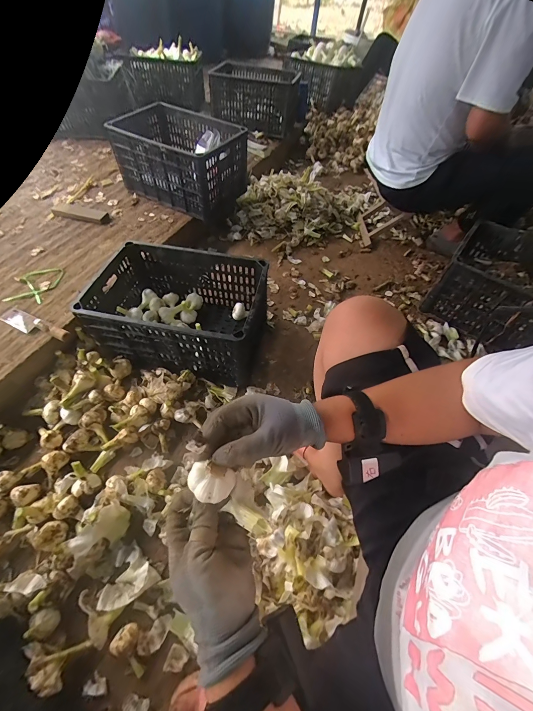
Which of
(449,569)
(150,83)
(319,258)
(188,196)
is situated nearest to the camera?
(449,569)

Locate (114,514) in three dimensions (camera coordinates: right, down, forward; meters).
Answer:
(-0.325, 0.339, 0.608)

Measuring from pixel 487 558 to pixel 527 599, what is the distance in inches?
0.87

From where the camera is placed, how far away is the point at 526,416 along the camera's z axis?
25.1 centimetres

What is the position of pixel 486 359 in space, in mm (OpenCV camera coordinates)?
(245, 5, 317)

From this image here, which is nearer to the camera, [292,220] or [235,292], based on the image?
[235,292]

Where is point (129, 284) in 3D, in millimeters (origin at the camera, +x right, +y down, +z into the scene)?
(-430, -222, 895)

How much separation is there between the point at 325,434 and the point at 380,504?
179 millimetres

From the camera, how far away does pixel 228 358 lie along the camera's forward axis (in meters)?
0.72

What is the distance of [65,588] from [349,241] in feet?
4.77

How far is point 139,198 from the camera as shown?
3.923ft

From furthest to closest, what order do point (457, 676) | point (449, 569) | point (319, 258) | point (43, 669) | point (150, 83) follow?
point (150, 83) > point (319, 258) > point (43, 669) > point (449, 569) > point (457, 676)

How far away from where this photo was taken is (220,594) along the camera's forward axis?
241 mm

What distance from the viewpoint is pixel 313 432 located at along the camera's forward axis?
0.31 metres

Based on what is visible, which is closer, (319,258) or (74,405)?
(74,405)

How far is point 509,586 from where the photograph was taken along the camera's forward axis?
15.6 centimetres

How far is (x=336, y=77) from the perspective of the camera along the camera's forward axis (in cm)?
184.7

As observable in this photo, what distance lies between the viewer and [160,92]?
5.682ft

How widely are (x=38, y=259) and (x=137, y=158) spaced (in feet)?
1.72

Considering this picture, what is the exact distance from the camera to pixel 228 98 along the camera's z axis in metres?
1.59

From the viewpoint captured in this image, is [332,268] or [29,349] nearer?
[29,349]

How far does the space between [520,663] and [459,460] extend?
24.6cm

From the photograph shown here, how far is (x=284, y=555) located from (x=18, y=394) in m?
0.76
